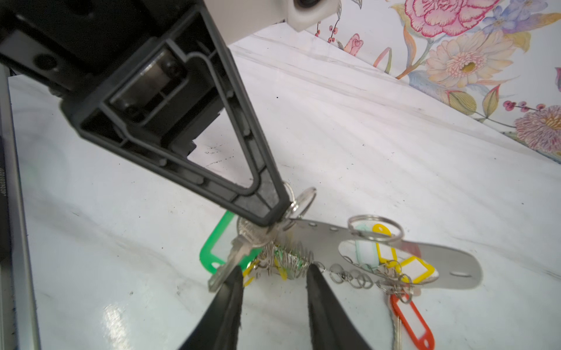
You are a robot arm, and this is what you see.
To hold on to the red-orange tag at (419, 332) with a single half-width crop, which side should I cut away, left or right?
left
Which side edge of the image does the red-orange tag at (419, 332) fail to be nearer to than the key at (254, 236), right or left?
left
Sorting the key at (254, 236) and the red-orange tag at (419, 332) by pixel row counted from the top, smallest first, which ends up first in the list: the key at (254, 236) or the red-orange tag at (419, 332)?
the key
